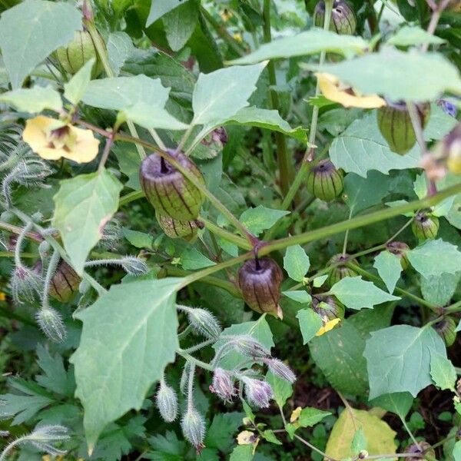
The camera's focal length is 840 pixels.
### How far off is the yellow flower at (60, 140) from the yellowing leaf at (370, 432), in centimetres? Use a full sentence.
In the real scene, the yellowing leaf at (370, 432) and the yellow flower at (60, 140) are separated by 29.7 centimetres, point to point.

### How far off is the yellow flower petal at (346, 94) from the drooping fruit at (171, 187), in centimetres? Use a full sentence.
In the real scene, the drooping fruit at (171, 187) and the yellow flower petal at (346, 94) are separated by 8.0 centimetres, point to point.

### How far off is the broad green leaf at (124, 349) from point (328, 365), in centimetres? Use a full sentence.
In the real scene, point (328, 365) and the broad green leaf at (124, 349) are separated by 19.3 centimetres, point to point.

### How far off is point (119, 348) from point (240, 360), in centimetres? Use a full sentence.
In the real scene, point (240, 360) and point (119, 348) are separated by 10.7 centimetres, point to point.

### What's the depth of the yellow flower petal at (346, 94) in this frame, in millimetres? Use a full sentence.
Relative to the camera, the yellow flower petal at (346, 94) sits at a depth of 318 millimetres.

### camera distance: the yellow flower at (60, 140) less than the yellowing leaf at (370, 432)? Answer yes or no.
yes

